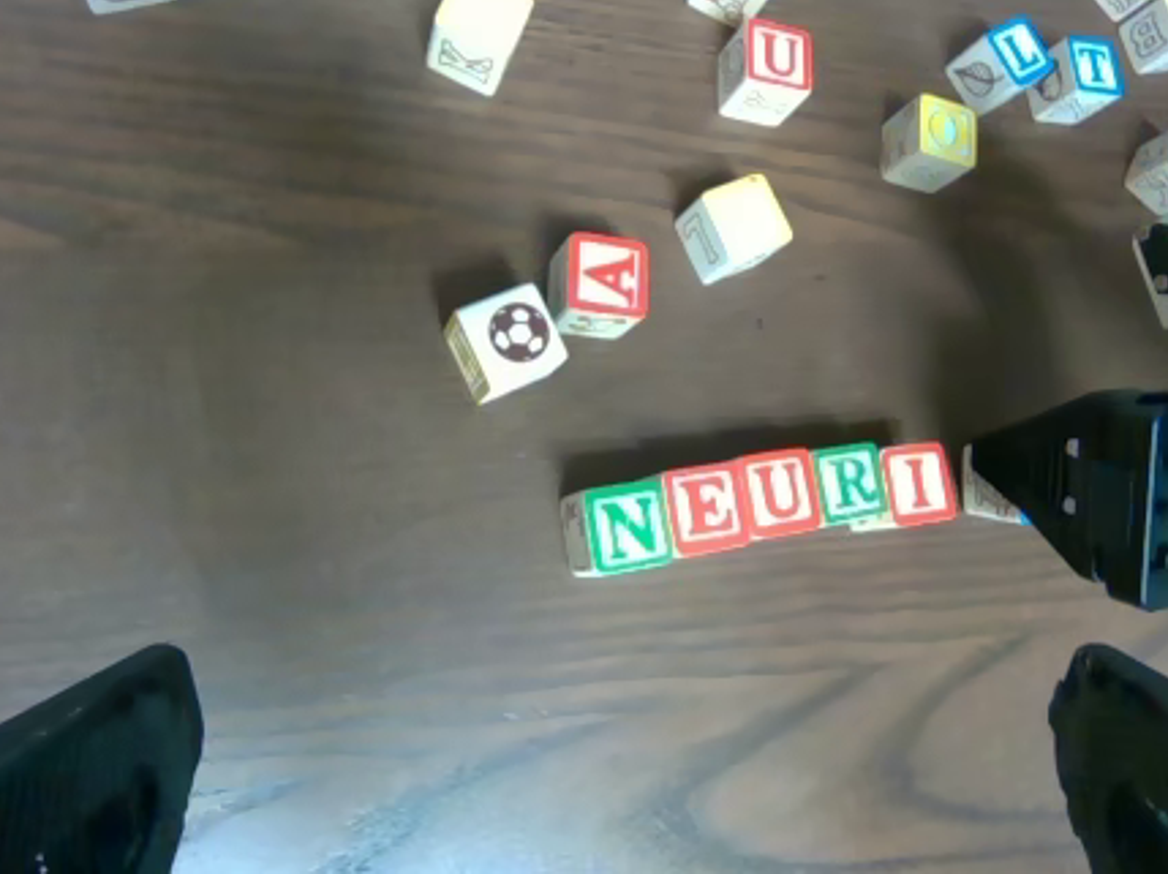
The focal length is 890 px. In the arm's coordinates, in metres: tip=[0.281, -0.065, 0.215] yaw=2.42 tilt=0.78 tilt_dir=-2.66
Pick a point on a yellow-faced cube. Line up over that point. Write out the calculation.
Yellow-faced cube: at (929, 129)
Spot straight below the gripper: (394, 643)
Error right in the image ≈ 0.207 m
Error up in the image ≈ 0.217 m
Image right, in the arm's axes = (cos(yaw), sin(yaw)) = (cos(2.42), sin(2.42)) = (-0.751, 0.661)
Image up, in the arm's axes = (-sin(yaw), cos(yaw)) = (-0.661, -0.751)
Move = error right × image right + error up × image up = 0.207 × (-0.751, 0.661) + 0.217 × (-0.661, -0.751) = (-0.299, -0.026) m
Goal = tip + move = (0.281, -0.065) + (-0.299, -0.026) = (-0.018, -0.091) m
Distance to move = √((-0.299)² + (-0.026)²) = 0.300 m
Lined up to begin with (within 0.02 m)? 0.300 ≥ 0.02, so no
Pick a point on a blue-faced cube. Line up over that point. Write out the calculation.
Blue-faced cube: at (1082, 88)
Spot straight below the gripper: (394, 643)
Error right in the image ≈ 0.300 m
Error up in the image ≈ 0.259 m
Image right, in the arm's axes = (cos(yaw), sin(yaw)) = (cos(2.42), sin(2.42)) = (-0.751, 0.661)
Image up, in the arm's axes = (-sin(yaw), cos(yaw)) = (-0.661, -0.751)
Move = error right × image right + error up × image up = 0.300 × (-0.751, 0.661) + 0.259 × (-0.661, -0.751) = (-0.396, 0.004) m
Goal = tip + move = (0.281, -0.065) + (-0.396, 0.004) = (-0.115, -0.061) m
Distance to move = √((-0.396)² + 0.004²) = 0.396 m
Lined up to begin with (within 0.02 m)? 0.396 ≥ 0.02, so no
